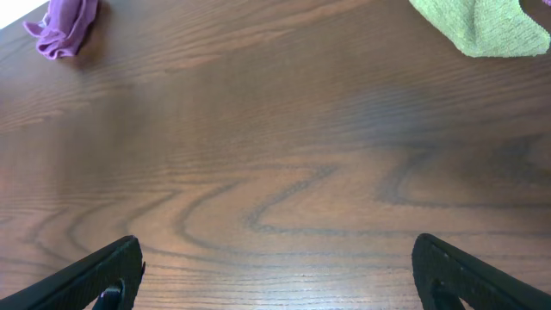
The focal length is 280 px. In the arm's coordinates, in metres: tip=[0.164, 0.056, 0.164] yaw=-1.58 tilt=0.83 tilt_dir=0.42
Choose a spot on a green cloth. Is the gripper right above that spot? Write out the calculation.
Green cloth: pixel (488, 28)
Where the gripper would land: (355, 249)
Error right in the picture ≈ 0.125 m
Error up in the picture ≈ 0.174 m
Picture right, in the arm's axes = (cos(yaw), sin(yaw)) = (cos(-1.58), sin(-1.58)) = (-0.009, -1.000)
Picture up, in the arm's axes = (-sin(yaw), cos(yaw)) = (1.000, -0.009)
Move = error right × picture right + error up × picture up = 0.125 × (-0.009, -1.000) + 0.174 × (1.000, -0.009) = (0.173, -0.127) m
Goal = tip + move = (0.164, 0.056) + (0.173, -0.127) = (0.337, -0.071) m
Length of the move = √(0.173² + (-0.127)²) = 0.215 m
Lined up (within 0.02 m)? 0.215 ≥ 0.02, so no
